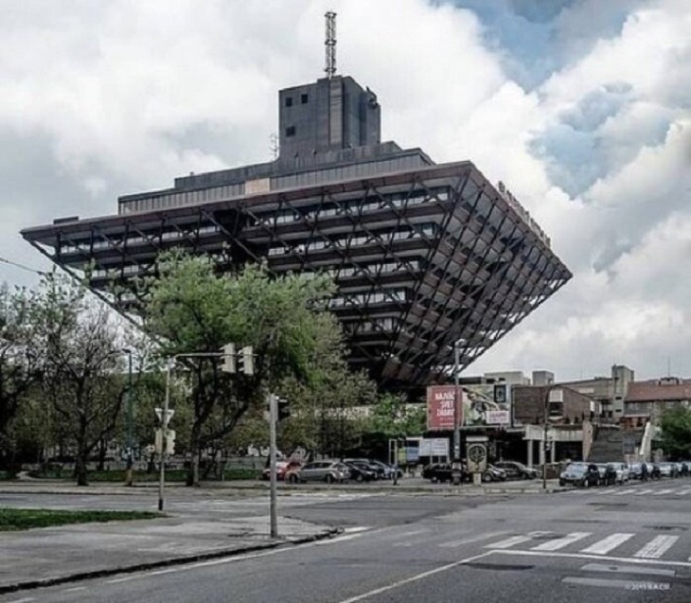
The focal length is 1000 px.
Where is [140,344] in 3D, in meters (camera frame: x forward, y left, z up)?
(63.06, 12.96, -2.69)

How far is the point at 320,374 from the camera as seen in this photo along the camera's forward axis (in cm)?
6078

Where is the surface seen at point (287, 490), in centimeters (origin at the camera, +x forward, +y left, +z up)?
(5344, 312, -1015)

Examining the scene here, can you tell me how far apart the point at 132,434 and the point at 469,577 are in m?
59.9

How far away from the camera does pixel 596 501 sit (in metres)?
41.7

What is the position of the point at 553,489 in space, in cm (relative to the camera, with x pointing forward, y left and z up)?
(5481, -1142, -1036)

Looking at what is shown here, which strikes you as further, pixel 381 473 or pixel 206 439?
pixel 381 473

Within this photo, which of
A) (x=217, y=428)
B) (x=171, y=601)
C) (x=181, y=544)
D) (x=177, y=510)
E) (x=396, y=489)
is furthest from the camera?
(x=217, y=428)

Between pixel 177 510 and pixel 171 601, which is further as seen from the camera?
pixel 177 510

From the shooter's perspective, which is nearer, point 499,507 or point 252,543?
point 252,543

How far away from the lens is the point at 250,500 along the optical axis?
41844 millimetres

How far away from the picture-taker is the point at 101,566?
656 inches

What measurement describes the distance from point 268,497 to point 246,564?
91.3 feet

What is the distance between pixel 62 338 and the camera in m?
60.2

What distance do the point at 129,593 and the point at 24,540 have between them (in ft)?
30.9

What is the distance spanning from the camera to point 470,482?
2537 inches

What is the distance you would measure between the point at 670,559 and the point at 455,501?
24448mm

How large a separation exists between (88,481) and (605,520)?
47.6m

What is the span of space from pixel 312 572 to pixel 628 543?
27.5 feet

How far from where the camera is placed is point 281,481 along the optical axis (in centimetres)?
7069

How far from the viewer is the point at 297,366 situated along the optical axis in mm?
57312

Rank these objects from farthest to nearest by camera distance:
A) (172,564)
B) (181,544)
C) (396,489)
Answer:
1. (396,489)
2. (181,544)
3. (172,564)

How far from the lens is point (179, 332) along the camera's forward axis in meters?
56.8
